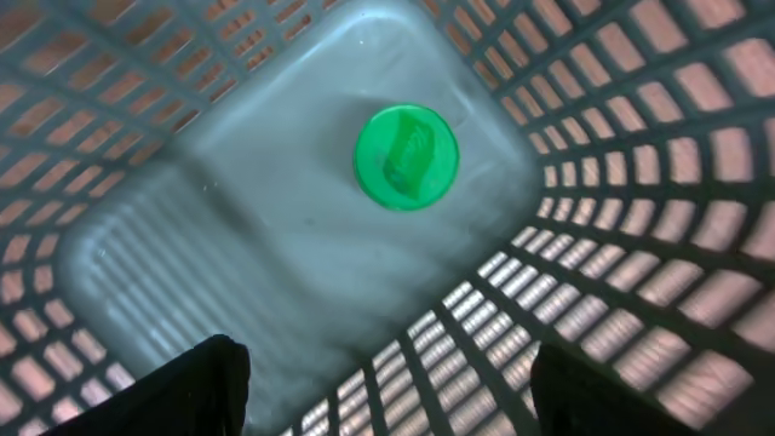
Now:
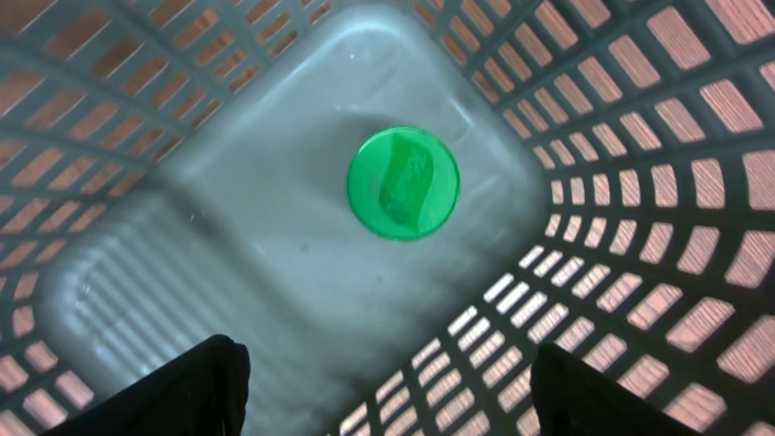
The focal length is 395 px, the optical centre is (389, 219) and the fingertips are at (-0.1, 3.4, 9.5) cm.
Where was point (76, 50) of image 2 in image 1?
[117, 16]
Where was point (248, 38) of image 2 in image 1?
[267, 17]
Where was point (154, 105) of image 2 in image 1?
[178, 77]
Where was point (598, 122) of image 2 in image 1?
[589, 107]
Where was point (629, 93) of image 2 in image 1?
[616, 77]
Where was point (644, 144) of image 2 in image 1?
[630, 126]
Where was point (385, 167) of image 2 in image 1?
[391, 140]
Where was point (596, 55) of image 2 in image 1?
[586, 41]
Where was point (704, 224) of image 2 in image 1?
[682, 200]
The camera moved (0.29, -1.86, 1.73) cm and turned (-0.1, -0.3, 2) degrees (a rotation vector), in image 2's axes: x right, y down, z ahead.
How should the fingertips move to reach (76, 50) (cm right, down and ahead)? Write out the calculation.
Same point in image 1: (117, 16)
Lens distortion: small
With the camera's turn undone = (117, 16) rotated by (0.1, 0.3, -2) degrees = (113, 25)
Parallax in x = 113 - 76 = 37 px
Pixels from centre = 113 - 389 = -276 px
Depth = (focal length * move right - pixels from centre * move ahead) / parallax = (395 * 0.29 - (-276) * 1.73) / 37 = (114.55 - (-477.48)) / 37 = 592.03 / 37 = 16.0 cm
Right of the camera = (x - centre x) * depth / focal length = (76 - 389) * 16.0 / 395 = -12.7 cm
Down from the camera = (y - centre y) * depth / focal length = (50 - 219) * 16.0 / 395 = -6.8 cm
Offset = (right, down, depth) - fingertips = (-12.7, -6.8, 16.0) - (-0.1, 3.4, 9.5) = (-12.6, -10.2, 6.5) cm
Between the fingers? no
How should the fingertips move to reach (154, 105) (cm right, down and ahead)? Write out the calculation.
Same point in image 1: (178, 77)
Lens distortion: small
With the camera's turn undone = (178, 77) rotated by (0.1, 0.3, -2) degrees = (176, 84)
Parallax in x = 176 - 154 = 22 px
Pixels from centre = 176 - 389 = -213 px
Depth = (focal length * move right - pixels from centre * move ahead) / parallax = (395 * 0.29 - (-213) * 1.73) / 22 = (114.55 - (-368.49)) / 22 = 483.04 / 22 = 22.0 cm
Right of the camera = (x - centre x) * depth / focal length = (154 - 389) * 22.0 / 395 = -13.1 cm
Down from the camera = (y - centre y) * depth / focal length = (105 - 219) * 22.0 / 395 = -6.3 cm
Offset = (right, down, depth) - fingertips = (-13.1, -6.3, 22.0) - (-0.1, 3.4, 9.5) = (-13.0, -9.7, 12.5) cm
Between the fingers? no
